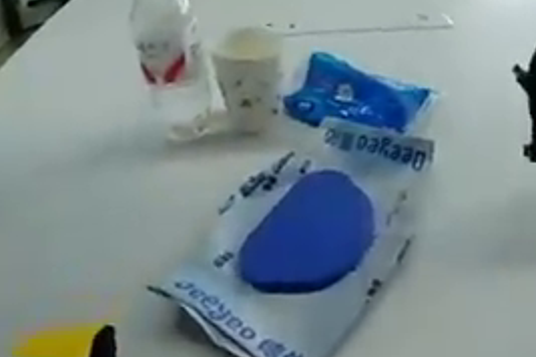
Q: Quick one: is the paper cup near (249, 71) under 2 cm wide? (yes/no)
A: No.
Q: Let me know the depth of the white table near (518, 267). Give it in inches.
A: Approximately 10.3 in.
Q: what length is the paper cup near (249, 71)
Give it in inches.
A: Approximately 3.7 in.
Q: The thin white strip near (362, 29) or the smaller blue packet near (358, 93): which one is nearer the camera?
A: The smaller blue packet.
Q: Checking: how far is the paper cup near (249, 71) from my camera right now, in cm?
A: Approximately 34.1 cm.
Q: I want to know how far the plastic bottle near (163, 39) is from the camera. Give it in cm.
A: Approximately 31.7 cm.
